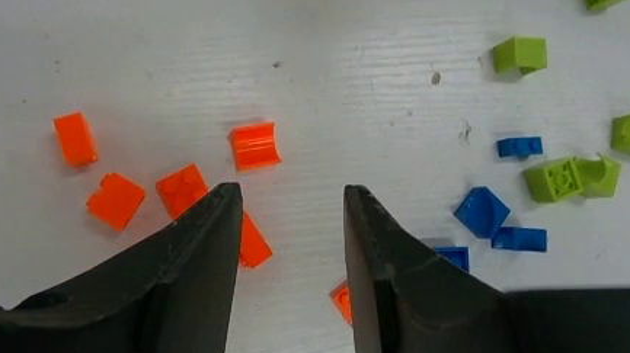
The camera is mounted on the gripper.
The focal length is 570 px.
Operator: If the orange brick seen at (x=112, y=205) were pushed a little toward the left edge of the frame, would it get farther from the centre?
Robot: yes
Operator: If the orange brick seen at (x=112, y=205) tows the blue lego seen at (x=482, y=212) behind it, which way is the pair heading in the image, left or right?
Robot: left
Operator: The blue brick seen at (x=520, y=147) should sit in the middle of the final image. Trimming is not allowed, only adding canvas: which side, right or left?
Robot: right
